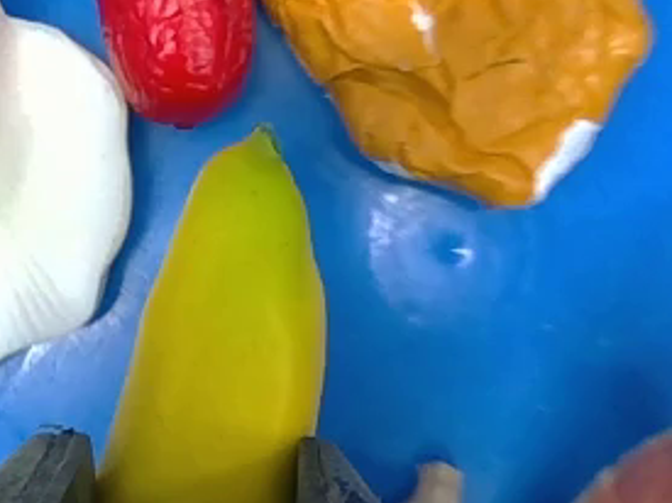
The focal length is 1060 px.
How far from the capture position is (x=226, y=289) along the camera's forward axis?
5.57 inches

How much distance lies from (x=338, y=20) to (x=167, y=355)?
0.069 m

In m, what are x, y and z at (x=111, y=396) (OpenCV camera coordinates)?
(-0.043, 0.028, 0.196)

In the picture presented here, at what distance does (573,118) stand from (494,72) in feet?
0.049

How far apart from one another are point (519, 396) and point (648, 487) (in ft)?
0.140

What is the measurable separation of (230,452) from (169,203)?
0.230 feet

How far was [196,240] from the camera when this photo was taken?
0.148 m

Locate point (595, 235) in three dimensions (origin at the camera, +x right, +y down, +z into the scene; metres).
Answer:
(0.047, -0.002, 0.201)

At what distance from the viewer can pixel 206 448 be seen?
13.6 centimetres

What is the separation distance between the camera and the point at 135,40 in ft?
0.570

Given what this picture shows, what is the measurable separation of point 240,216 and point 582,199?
78 mm

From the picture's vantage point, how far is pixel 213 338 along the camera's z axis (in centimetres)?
13.9

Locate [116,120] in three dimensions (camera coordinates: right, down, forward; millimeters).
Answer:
(-39, -23, 184)

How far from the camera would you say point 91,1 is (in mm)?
193

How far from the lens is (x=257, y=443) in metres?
0.138

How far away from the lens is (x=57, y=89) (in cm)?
18.1

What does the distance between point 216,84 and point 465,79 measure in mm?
41

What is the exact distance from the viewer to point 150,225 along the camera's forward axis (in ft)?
0.639
